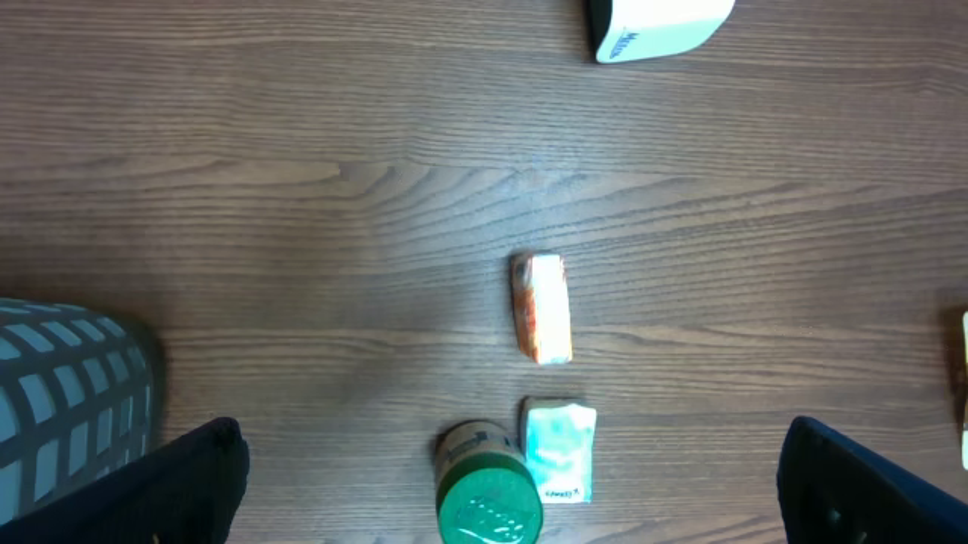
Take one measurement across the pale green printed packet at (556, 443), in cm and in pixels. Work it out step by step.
True size ≈ 7.5 cm
Endpoints: (554, 502), (559, 401)
Size in the image = sqrt((559 - 554)^2 + (502 - 401)^2) = 101 px
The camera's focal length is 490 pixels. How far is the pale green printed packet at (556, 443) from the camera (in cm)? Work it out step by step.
Distance = focal length * true size / size in the image = 490 * 7.5 / 101 = 36.4 cm
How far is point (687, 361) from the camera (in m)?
0.400
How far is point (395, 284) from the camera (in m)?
0.368
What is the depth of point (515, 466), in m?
0.307
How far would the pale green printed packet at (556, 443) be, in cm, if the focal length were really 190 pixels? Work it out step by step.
Distance = focal length * true size / size in the image = 190 * 7.5 / 101 = 14.1 cm
